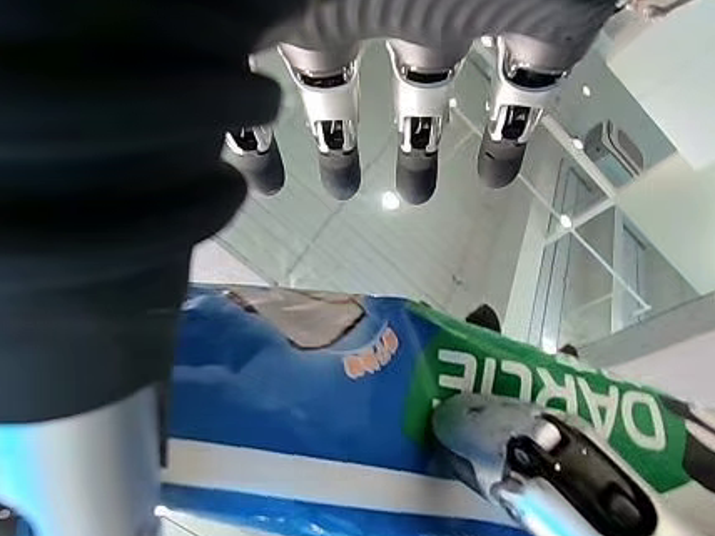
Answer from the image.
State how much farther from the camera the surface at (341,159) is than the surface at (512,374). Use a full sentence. The camera's distance to the surface at (341,159) is greater than its distance to the surface at (512,374) by 6.7 centimeters.
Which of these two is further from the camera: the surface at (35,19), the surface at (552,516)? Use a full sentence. Of the pair the surface at (35,19) and the surface at (552,516), the one farther out is the surface at (552,516).
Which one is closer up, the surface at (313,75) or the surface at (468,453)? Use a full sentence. Comparing the surface at (313,75) with the surface at (468,453), the nearer to the camera is the surface at (468,453).
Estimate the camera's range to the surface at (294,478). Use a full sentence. Measured from the camera, the surface at (294,478) is 10.7 centimeters away.
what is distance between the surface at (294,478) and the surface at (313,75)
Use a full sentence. The vector from the surface at (294,478) to the surface at (313,75) has a length of 10.2 centimeters.
